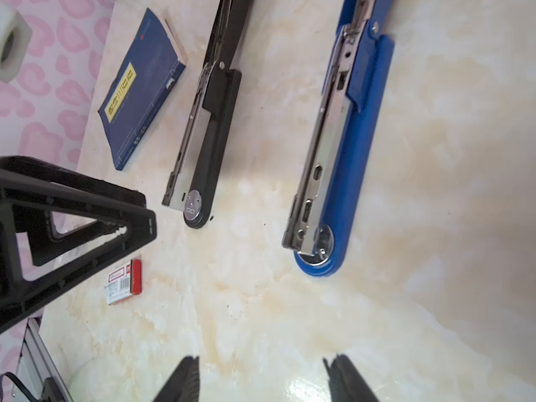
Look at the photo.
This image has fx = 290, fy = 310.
Can you tell me the distance from the gripper's fingers to the blue stapler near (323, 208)? No need to be exact.
0.10 metres
left or right of the jaws: the small white red-labelled box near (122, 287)
Left
